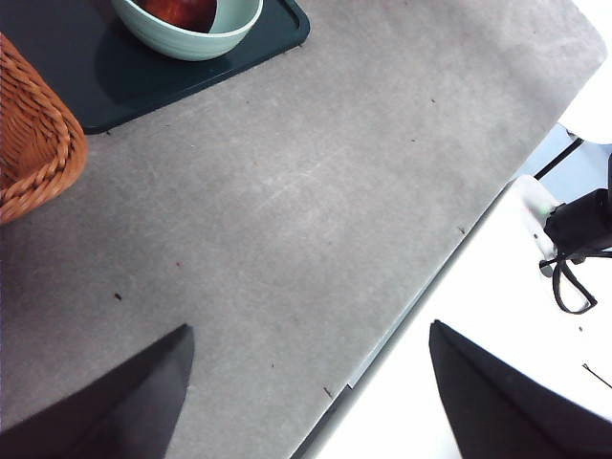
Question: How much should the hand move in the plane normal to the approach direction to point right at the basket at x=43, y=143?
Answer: left 15.4 cm, up 3.0 cm

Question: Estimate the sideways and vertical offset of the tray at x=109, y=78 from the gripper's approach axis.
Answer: left 15.6 cm, up 6.3 cm

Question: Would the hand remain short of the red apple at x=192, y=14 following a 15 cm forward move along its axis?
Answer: yes

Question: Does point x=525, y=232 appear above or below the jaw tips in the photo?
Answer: above

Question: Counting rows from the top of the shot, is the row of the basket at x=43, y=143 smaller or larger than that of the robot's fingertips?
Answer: smaller

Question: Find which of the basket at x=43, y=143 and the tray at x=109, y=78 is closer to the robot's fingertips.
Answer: the basket

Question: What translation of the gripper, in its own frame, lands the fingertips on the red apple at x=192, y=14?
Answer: left 9.4 cm, up 10.9 cm, forward 26.9 cm

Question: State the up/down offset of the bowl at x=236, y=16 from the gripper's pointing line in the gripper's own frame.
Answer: up 11.1 cm

